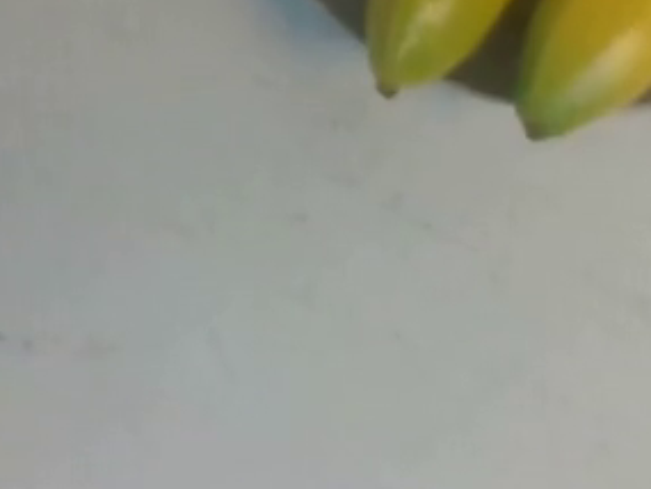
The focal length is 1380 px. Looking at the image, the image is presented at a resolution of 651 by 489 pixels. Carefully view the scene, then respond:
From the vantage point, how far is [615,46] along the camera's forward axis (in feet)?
0.994

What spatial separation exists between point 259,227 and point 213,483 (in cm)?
6.3

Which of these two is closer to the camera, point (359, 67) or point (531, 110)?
point (531, 110)

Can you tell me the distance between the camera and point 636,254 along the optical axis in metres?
0.336

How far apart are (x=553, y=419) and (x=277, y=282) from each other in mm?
73

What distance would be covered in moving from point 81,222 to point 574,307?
12.1 cm

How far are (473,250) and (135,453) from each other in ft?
0.313

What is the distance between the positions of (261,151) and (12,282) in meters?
0.069

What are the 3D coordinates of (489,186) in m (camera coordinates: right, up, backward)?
(0.039, 0.014, -0.339)

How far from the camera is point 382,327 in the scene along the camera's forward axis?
33.5 centimetres

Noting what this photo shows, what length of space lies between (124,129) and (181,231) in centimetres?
2.9

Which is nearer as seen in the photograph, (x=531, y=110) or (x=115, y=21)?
(x=531, y=110)

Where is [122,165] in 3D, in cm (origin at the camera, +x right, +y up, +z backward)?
(-5.0, 2.0, -34.1)

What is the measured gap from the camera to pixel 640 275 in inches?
13.20

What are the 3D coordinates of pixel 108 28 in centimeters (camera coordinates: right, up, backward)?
(-5.3, 5.3, -34.3)

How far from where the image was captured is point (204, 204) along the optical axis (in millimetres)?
340

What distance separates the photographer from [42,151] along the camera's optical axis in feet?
1.121

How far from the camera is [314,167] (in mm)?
340

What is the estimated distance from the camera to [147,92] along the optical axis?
342 millimetres

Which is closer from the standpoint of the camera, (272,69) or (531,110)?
(531,110)

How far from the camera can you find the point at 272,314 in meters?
0.336
